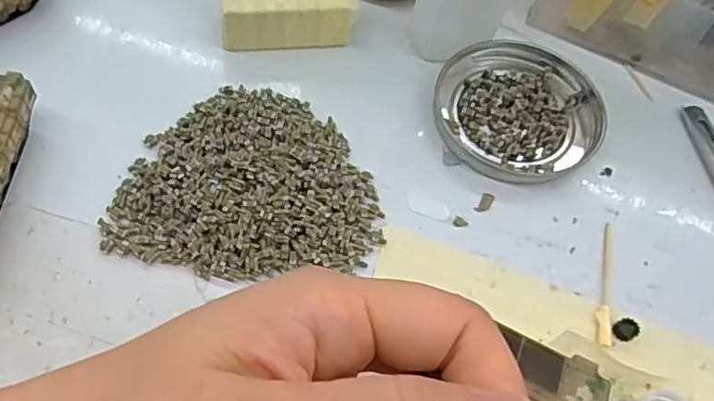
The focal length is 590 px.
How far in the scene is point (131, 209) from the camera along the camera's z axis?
245 mm

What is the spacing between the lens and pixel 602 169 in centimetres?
30.0

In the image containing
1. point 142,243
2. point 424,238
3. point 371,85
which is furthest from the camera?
point 371,85

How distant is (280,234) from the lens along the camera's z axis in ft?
0.812

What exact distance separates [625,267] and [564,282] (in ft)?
0.098

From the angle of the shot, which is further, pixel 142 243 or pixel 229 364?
pixel 142 243

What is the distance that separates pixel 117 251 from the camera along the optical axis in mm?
239

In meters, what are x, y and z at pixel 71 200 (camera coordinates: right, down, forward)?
(-0.128, -0.001, 0.251)

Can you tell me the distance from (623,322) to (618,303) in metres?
0.010

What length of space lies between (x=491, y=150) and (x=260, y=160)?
11.1cm

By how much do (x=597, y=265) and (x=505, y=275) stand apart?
42 millimetres

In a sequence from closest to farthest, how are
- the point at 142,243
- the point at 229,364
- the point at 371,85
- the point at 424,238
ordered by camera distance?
the point at 229,364 < the point at 142,243 < the point at 424,238 < the point at 371,85

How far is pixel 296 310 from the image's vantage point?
0.132 meters

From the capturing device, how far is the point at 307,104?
0.290 meters

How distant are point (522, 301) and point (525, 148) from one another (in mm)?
78

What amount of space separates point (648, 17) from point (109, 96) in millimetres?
264

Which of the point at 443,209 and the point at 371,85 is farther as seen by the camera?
the point at 371,85

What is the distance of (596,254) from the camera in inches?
10.92

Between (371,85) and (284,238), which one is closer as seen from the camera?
(284,238)

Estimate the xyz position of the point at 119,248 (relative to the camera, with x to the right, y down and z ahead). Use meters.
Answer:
(-0.101, 0.020, 0.238)

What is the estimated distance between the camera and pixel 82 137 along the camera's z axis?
267mm

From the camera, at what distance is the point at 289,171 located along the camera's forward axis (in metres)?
0.265

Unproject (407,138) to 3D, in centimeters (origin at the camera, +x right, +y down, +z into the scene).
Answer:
(2.3, -2.9, 29.4)
